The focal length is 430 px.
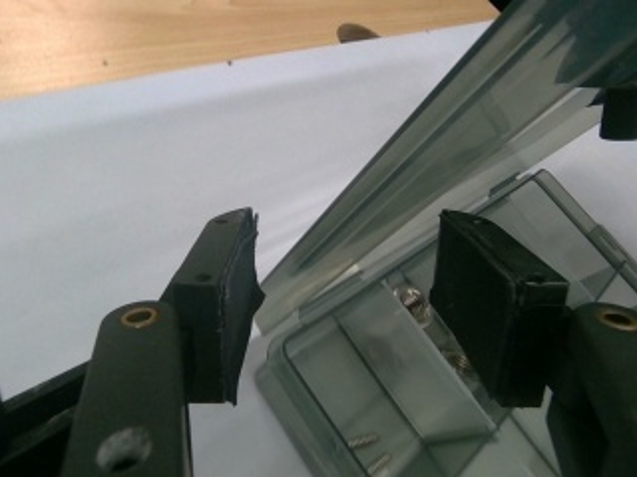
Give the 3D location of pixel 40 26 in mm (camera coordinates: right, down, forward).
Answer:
(-158, -121, 238)

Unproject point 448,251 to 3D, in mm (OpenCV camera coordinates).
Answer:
(29, 3, 96)

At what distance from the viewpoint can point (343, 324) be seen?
18.9 centimetres

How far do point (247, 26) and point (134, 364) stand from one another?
306mm

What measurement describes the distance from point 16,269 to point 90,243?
0.026m

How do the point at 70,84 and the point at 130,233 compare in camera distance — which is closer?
the point at 130,233

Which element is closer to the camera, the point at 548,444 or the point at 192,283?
the point at 192,283

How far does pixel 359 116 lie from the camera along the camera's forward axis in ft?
0.895

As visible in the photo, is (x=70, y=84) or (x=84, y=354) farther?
(x=70, y=84)

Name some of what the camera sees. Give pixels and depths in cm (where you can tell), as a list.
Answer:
- box [379, 396]: 18.2 cm
- lid [478, 128]

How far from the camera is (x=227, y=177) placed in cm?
20.9

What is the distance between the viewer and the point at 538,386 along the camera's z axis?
7.8cm

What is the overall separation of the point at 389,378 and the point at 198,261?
0.123 m

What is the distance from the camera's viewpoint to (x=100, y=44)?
0.816 ft

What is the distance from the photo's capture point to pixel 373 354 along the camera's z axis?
0.596 ft

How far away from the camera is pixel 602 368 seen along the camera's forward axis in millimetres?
59

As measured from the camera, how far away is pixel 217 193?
202mm

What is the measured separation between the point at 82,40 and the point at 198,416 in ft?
0.731
